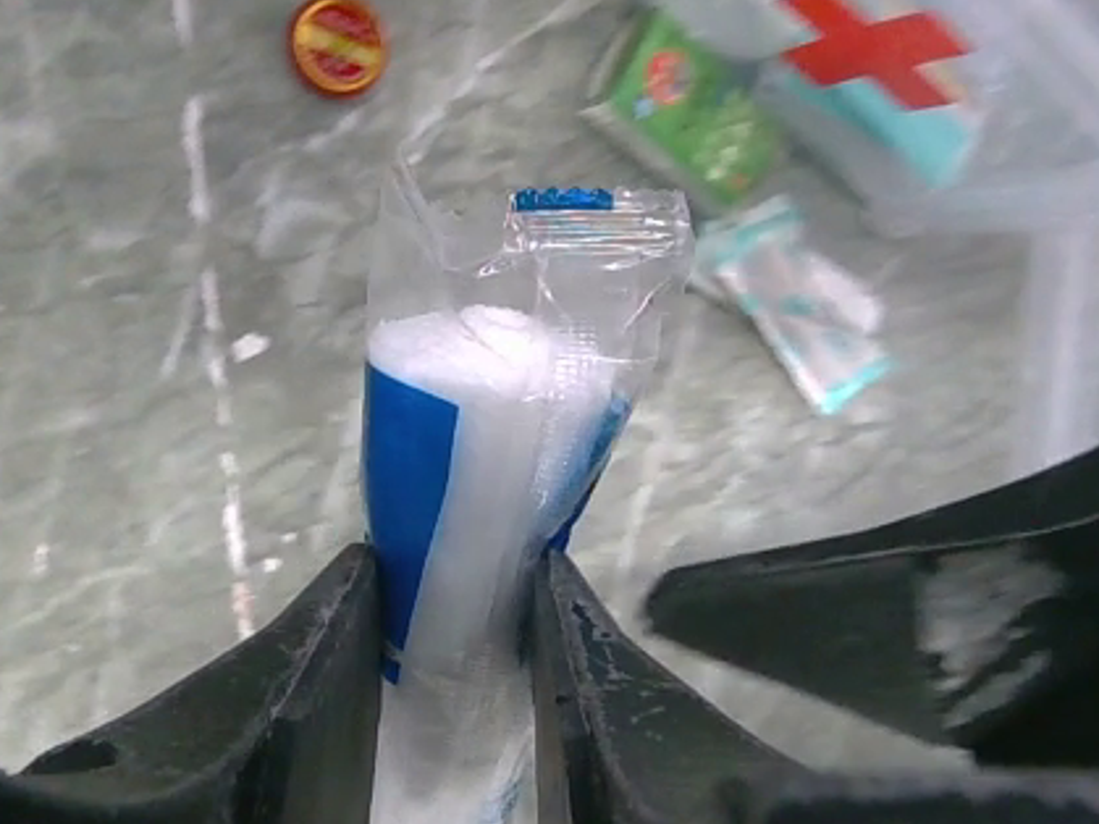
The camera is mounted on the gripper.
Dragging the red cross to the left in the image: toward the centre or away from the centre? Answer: toward the centre
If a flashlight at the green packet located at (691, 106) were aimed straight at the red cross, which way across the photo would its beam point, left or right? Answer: right
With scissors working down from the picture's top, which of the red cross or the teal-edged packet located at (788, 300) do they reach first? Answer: the red cross
